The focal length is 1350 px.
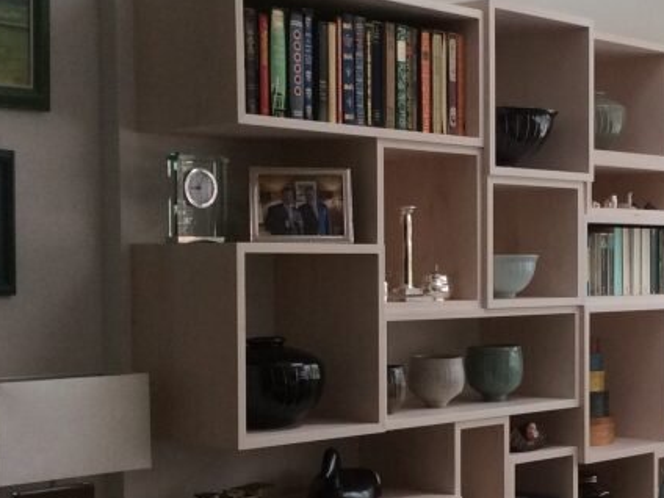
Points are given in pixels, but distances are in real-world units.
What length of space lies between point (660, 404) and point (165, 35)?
1.86m

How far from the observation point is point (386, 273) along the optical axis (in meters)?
3.36

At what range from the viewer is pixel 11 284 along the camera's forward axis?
295 centimetres

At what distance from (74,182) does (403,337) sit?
102 cm

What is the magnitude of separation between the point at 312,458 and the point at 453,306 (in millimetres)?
533

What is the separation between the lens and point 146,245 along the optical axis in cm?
308

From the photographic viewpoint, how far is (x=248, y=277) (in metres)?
3.32

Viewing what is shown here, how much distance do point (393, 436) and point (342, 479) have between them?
0.34 metres

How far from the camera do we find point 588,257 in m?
3.76

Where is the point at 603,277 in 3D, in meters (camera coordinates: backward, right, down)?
(-3.86, 0.79, 0.08)

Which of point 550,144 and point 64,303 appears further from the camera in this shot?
point 550,144

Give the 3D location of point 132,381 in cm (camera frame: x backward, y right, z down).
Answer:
(-284, -41, 27)

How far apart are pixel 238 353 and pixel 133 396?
23 centimetres

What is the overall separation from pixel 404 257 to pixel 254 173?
1.70 feet

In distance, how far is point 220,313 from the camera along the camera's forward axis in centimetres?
289

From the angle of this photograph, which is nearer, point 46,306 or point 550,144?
point 46,306

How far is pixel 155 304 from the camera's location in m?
3.05

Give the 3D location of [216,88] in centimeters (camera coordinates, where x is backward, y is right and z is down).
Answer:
(-293, -24, -34)

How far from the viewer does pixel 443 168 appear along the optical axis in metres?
3.51

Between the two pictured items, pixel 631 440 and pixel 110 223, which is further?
pixel 631 440

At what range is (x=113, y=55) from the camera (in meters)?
3.10
